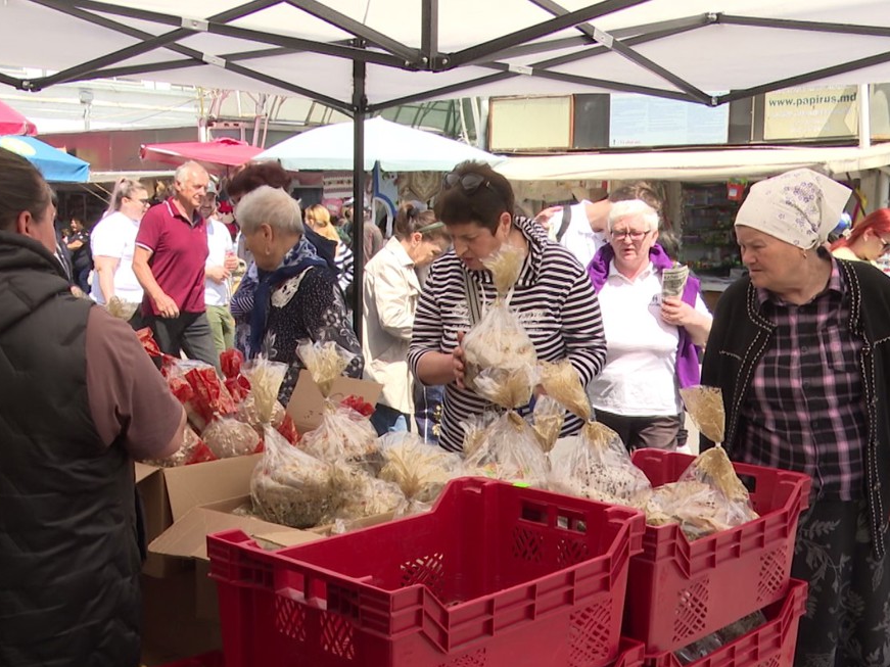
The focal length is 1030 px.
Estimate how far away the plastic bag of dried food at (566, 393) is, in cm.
236.3
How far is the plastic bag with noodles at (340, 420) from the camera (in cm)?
263.5
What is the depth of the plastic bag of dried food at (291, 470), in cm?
239.8
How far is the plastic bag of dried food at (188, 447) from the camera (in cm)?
266.8
